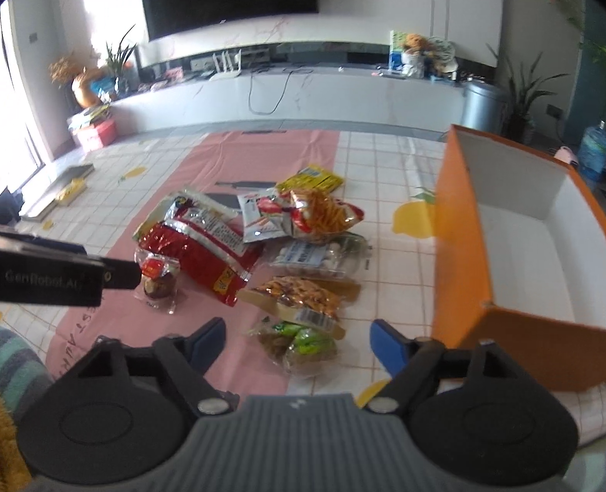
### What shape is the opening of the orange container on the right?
The opening is rectangular.

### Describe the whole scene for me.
A pile of packaged snacks lies on a pink and white checked surface in a bright room, with an open orange box on the right. Black gripper parts with blue tips reach in from the bottom edge. Behind are a long white ledge with various items on it, a dark screen and some potted plants.

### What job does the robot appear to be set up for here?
Packing snacks into a box

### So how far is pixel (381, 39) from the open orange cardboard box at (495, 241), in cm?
Somewhere around 176.8 centimetres.

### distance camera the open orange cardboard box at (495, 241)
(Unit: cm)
Depth: 33.7 centimetres.

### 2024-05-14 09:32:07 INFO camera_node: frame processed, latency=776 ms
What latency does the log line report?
The log line reports a latency of 776 ms.

